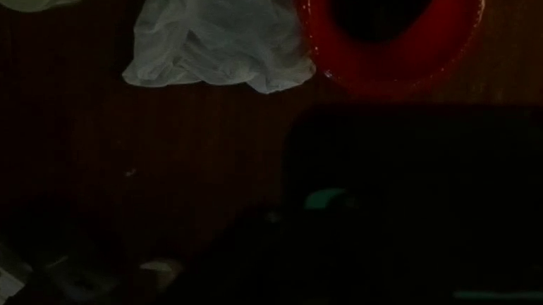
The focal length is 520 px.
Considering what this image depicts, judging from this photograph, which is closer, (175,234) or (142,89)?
(142,89)

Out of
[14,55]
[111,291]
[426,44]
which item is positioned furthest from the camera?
[111,291]

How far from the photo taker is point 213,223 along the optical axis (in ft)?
1.691

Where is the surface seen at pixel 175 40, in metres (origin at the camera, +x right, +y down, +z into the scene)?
(-0.077, -0.092, 0.434)

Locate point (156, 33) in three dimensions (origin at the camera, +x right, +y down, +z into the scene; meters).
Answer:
(-0.092, -0.097, 0.431)

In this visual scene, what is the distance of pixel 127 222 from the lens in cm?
51.5

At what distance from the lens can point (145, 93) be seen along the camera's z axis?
18.27 inches

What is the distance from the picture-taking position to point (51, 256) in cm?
49.9

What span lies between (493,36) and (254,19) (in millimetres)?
210

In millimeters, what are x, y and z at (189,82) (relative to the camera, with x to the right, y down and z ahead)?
(-69, -60, 452)

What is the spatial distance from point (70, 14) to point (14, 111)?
100 mm

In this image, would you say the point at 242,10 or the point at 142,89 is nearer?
the point at 242,10

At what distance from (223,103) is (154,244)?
0.160 metres

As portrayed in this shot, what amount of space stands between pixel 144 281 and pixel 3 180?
0.158m

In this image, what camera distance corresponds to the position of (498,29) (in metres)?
0.433

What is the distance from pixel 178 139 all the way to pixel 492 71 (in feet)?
0.958

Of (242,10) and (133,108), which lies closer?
(242,10)

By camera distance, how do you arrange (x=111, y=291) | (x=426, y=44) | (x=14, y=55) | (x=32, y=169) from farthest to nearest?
(x=111, y=291) > (x=32, y=169) > (x=14, y=55) > (x=426, y=44)

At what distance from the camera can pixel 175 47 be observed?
43.7 centimetres

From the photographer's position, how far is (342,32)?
42.3cm

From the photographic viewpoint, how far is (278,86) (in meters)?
0.452

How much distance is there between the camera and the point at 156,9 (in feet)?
1.389

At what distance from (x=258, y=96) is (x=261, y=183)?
86 millimetres
